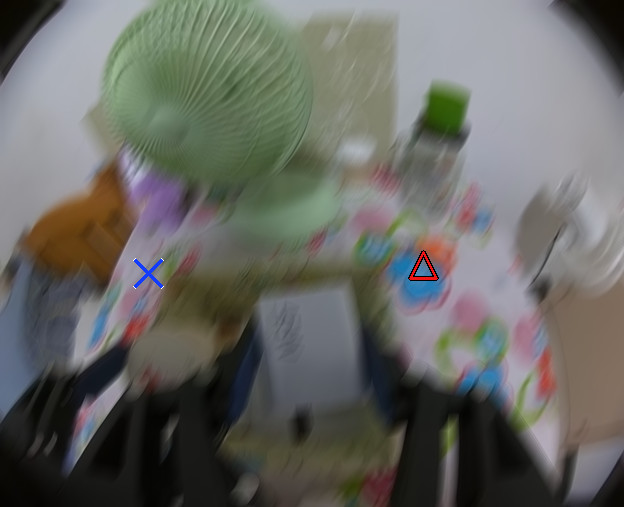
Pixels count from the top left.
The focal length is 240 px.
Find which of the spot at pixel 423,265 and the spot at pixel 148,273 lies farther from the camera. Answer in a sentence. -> Looking at the spot at pixel 423,265 and the spot at pixel 148,273, the one further back is the spot at pixel 148,273.
